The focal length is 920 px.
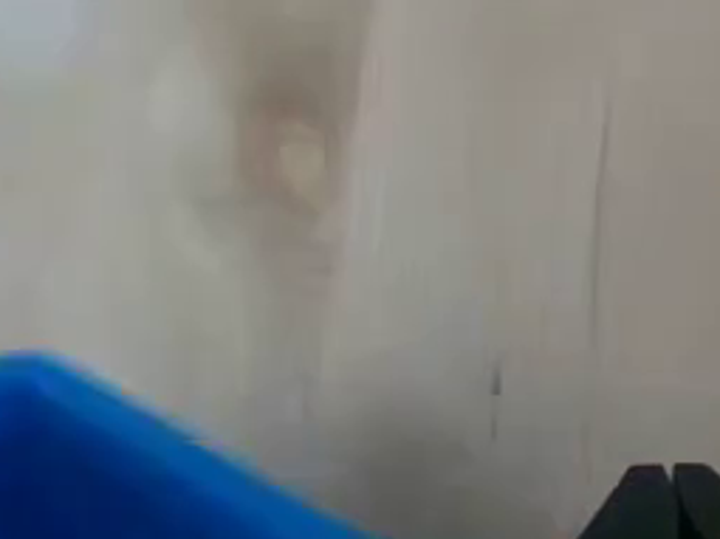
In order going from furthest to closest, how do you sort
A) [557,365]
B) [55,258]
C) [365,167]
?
[55,258]
[365,167]
[557,365]

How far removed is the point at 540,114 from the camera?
163 millimetres

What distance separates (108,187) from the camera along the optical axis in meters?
0.197

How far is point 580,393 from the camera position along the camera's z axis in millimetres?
148

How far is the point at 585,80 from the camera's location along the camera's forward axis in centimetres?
16.1

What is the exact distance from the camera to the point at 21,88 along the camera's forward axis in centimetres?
21.2

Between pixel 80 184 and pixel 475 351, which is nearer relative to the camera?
pixel 475 351

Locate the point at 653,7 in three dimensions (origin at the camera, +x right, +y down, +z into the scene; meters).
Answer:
(0.052, -0.047, 0.159)

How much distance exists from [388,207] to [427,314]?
0.022 meters

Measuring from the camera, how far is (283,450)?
16.8 cm

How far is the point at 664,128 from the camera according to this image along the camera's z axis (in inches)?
6.02

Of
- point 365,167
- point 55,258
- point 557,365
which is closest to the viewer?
point 557,365

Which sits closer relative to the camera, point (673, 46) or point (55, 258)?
point (673, 46)

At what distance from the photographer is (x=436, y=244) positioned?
16.5 centimetres

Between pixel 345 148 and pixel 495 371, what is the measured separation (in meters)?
0.052

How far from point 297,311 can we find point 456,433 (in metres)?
0.038

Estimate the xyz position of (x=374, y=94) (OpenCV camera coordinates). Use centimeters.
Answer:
(0.4, -3.3, 17.8)

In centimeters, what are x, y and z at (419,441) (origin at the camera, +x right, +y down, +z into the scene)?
(1.0, 3.0, 15.8)

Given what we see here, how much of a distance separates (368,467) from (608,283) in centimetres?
5.3

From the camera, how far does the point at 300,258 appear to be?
0.578 feet

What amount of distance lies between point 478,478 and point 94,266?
0.089 meters

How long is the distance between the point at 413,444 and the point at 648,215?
0.056m

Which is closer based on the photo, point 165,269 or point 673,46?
point 673,46
